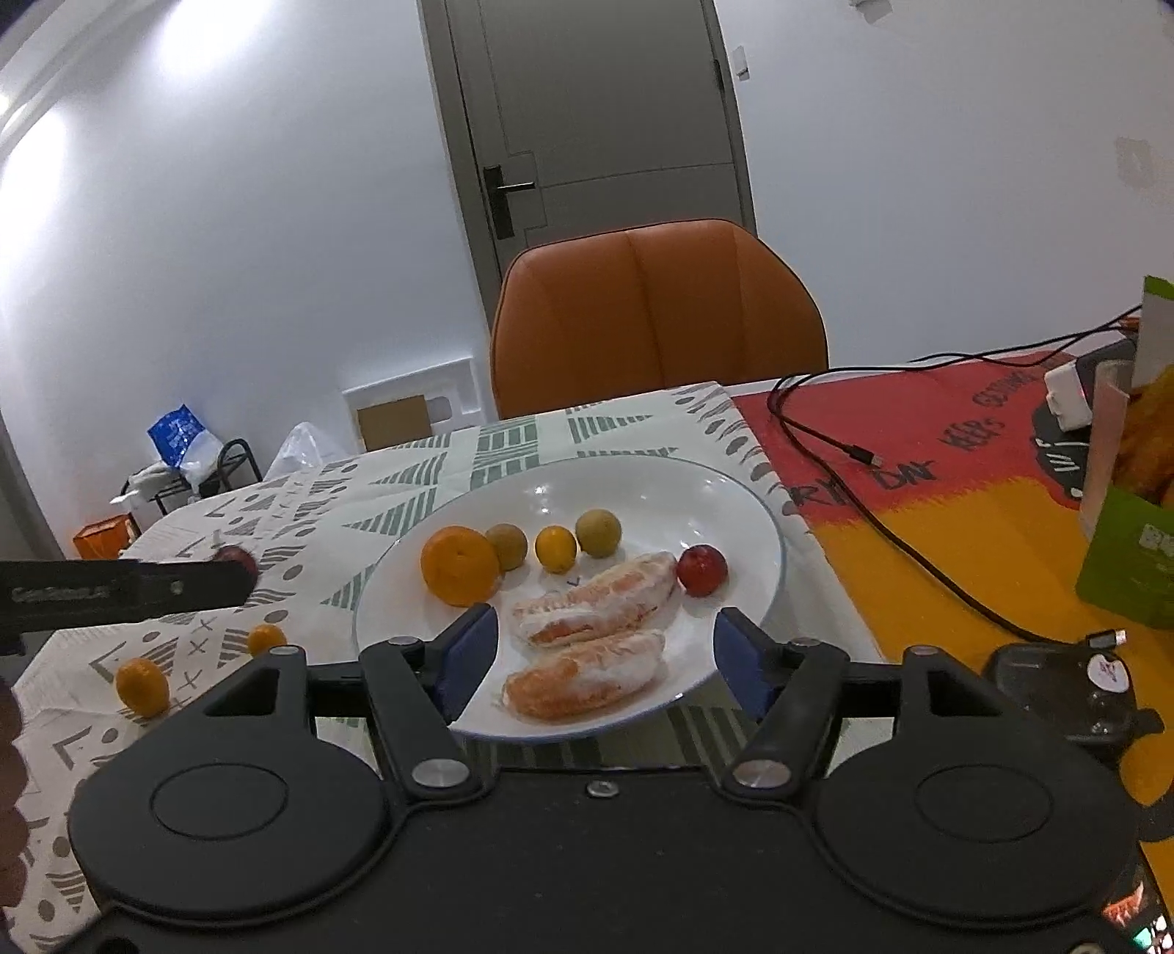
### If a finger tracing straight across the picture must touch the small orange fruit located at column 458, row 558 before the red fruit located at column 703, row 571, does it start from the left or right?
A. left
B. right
A.

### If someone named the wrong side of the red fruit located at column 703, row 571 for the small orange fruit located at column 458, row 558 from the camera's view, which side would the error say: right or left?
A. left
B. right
B.

